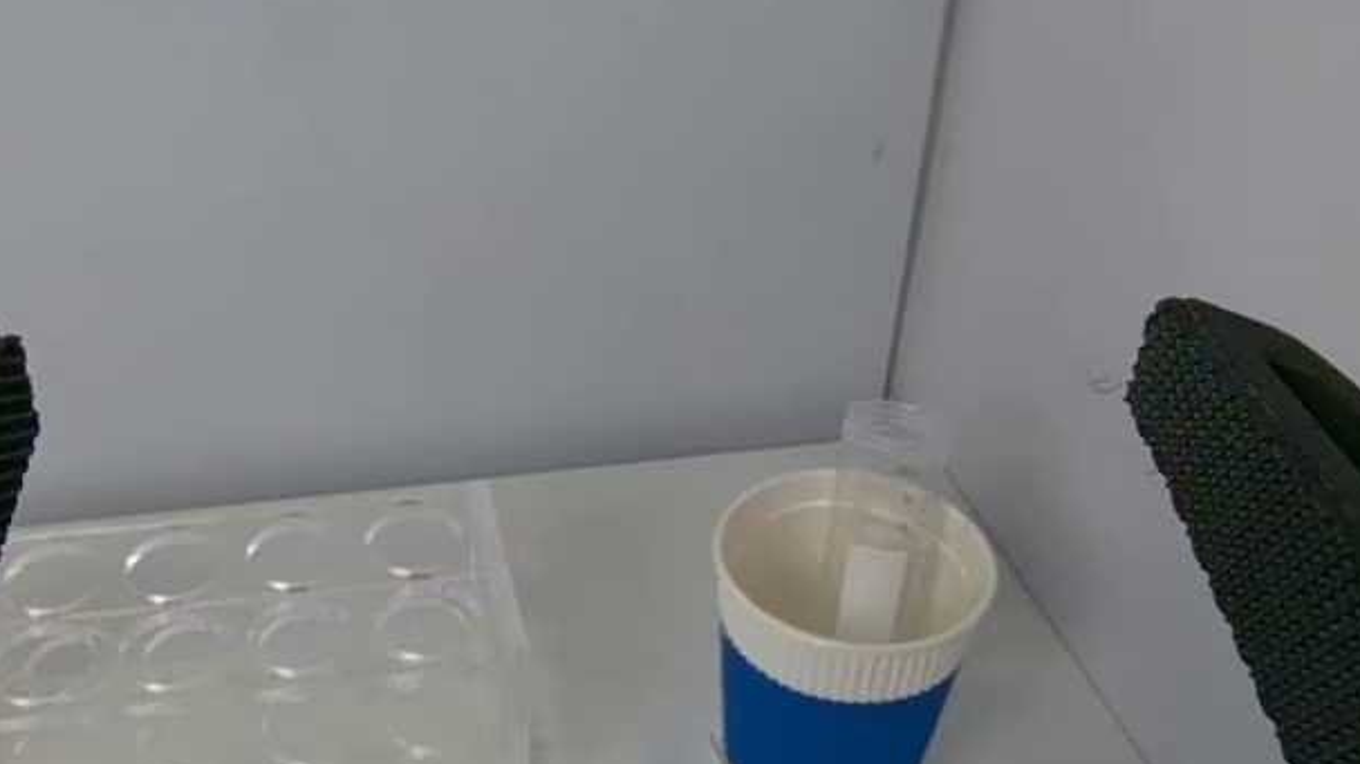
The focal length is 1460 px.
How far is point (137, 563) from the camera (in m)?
0.53
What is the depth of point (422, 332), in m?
0.57
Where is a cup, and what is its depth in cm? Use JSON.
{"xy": [832, 700], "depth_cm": 39.2}
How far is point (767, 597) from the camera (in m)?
0.42
